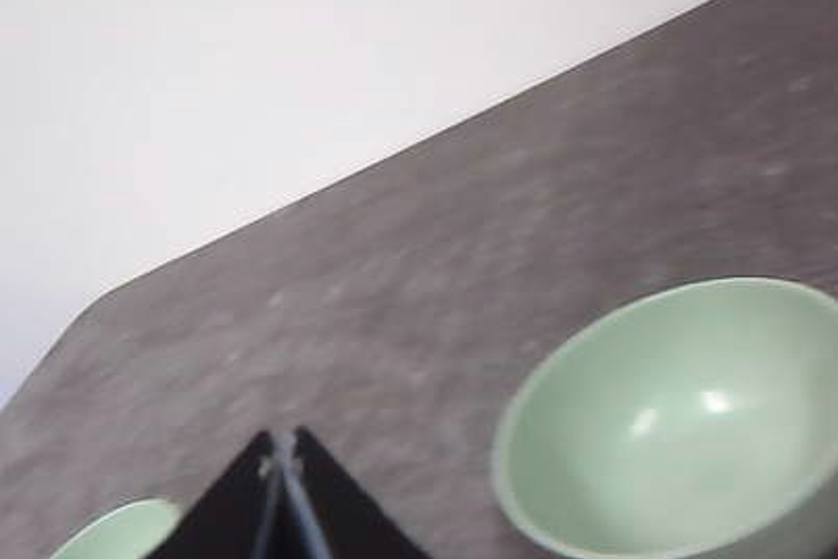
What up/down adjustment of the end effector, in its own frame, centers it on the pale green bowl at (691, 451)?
Down by 13.8 centimeters.
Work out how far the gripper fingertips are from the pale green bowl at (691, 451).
31.0 centimeters.
